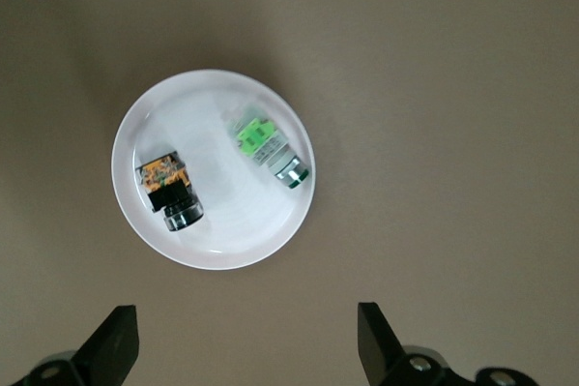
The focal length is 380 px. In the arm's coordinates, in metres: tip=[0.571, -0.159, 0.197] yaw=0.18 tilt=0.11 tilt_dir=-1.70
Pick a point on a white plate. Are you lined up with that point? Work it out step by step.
White plate: pixel (253, 215)
Spot straight below the gripper: (265, 190)
Gap right in the picture ~ -0.012 m
Gap up in the picture ~ -0.024 m
Picture right, in the arm's axes = (cos(yaw), sin(yaw)) = (cos(0.18), sin(0.18)) = (0.984, 0.179)
Picture up, in the arm's axes = (-sin(yaw), cos(yaw)) = (-0.179, 0.984)
Move = gap right * picture right + gap up * picture up = -0.012 * (0.984, 0.179) + (-0.024) * (-0.179, 0.984) = (-0.008, -0.026) m
New position = tip + move = (0.571, -0.159) + (-0.008, -0.026) = (0.563, -0.185) m
Length of the move = sqrt((-0.008)**2 + (-0.026)**2) = 0.027 m
Lined up (within 0.02 m)? 0.027 >= 0.02, so no
